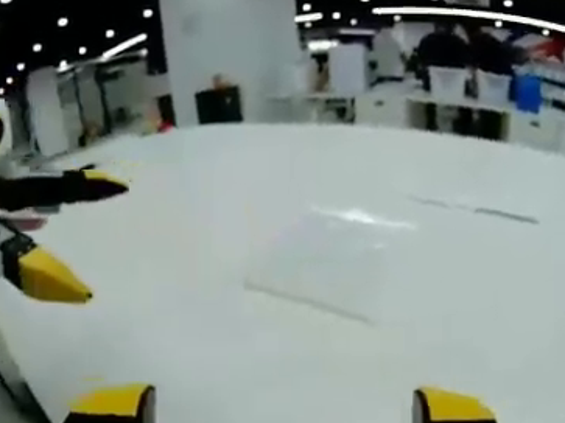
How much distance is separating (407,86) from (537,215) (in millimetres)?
2394

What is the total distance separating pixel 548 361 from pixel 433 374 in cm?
12.1

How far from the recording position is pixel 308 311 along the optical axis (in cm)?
30.7

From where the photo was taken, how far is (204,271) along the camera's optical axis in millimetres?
379

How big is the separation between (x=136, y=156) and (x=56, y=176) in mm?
775

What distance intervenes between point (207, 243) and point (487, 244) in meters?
0.380

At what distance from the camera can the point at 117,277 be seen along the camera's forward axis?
376mm

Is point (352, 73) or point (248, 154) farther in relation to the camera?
point (352, 73)

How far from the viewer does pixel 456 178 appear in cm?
58.6

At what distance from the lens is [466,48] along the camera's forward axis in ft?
7.658

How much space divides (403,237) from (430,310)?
5.38 inches

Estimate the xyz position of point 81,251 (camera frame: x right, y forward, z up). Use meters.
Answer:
(-0.314, 0.445, -0.058)

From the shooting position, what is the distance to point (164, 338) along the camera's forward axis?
0.934ft

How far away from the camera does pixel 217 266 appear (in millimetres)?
386

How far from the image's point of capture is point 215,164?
2.473 feet

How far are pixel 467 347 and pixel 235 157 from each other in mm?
655

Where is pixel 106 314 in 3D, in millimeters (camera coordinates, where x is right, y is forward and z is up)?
(-195, 315, -112)

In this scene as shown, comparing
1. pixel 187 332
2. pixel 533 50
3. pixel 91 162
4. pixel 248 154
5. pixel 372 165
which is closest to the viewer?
pixel 187 332

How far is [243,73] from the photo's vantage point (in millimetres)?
2656

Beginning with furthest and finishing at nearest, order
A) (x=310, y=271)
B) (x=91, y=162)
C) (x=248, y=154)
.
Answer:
(x=91, y=162) → (x=248, y=154) → (x=310, y=271)

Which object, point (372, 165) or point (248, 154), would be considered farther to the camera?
point (248, 154)

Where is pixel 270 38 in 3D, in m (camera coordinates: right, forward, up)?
(-0.107, 2.630, 1.543)

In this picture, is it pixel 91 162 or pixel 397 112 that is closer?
pixel 91 162
